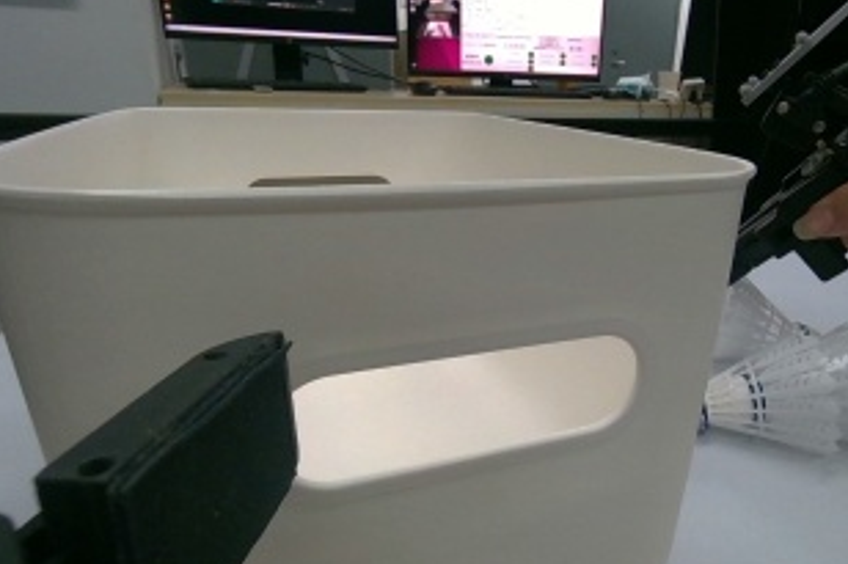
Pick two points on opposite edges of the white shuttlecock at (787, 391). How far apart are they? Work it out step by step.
Actual size ≈ 5.6 cm
Edge pixels: (776, 439), (802, 334)
Size in the image = √((802 − 776)² + (439 − 334)²) = 108 px
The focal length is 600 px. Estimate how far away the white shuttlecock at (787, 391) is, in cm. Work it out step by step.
Depth = focal length × actual size / size in the image = 600 × 5.6 / 108 = 31.1 cm
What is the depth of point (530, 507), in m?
0.153
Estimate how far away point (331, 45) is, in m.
1.594
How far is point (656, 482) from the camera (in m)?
0.174
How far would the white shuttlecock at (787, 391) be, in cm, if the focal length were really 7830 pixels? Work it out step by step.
Depth = focal length × actual size / size in the image = 7830 × 5.6 / 108 = 406.0 cm
